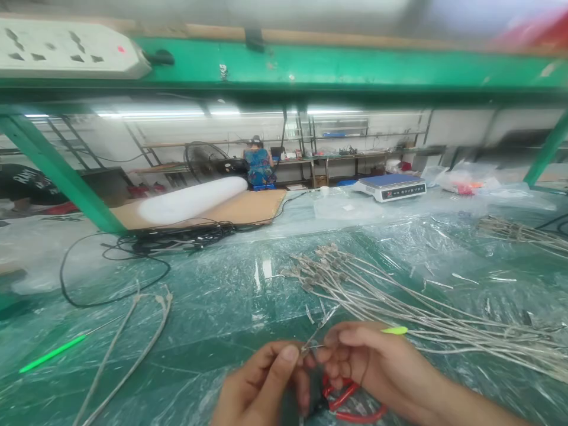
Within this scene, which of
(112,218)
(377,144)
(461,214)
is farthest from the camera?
(377,144)

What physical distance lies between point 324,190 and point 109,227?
0.865m

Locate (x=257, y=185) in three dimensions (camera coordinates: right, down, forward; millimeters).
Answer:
(-323, -479, 2538)

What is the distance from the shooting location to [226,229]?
708 millimetres

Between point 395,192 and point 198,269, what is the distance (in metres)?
0.851

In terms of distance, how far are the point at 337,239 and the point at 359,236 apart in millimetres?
76

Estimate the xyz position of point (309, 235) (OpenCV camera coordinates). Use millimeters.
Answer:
(87, 102, 616)

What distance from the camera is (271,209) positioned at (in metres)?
0.864

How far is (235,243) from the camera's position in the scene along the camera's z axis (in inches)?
24.96

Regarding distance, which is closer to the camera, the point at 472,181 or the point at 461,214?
the point at 461,214

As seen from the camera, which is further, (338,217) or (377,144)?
(377,144)

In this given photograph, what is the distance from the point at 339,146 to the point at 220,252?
3.309 metres

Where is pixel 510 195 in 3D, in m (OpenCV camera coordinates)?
(0.975, -0.099, 0.619)

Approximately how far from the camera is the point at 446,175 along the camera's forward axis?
850mm

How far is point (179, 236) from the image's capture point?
705 mm

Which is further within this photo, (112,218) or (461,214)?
(112,218)

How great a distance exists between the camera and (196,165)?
1.420 meters

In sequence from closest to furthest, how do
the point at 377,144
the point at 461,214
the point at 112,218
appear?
1. the point at 461,214
2. the point at 112,218
3. the point at 377,144

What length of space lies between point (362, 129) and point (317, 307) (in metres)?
3.936

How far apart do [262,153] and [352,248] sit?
234.8 centimetres

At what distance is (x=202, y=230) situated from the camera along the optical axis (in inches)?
28.32

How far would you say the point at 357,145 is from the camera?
3159 millimetres

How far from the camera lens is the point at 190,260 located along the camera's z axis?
579mm
